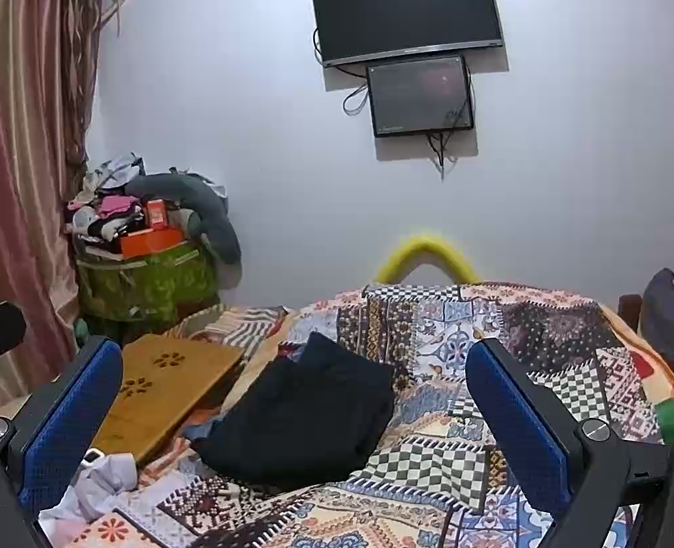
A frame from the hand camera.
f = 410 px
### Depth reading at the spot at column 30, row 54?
Depth: 4.5 ft.

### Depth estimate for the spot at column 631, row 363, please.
I'd say 1.9 ft.

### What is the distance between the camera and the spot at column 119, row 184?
About 5.8 ft from the camera.

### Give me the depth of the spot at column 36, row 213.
Maybe 5.0 ft.

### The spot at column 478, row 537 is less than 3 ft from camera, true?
Yep

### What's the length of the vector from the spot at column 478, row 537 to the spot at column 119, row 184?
approx 6.6 ft

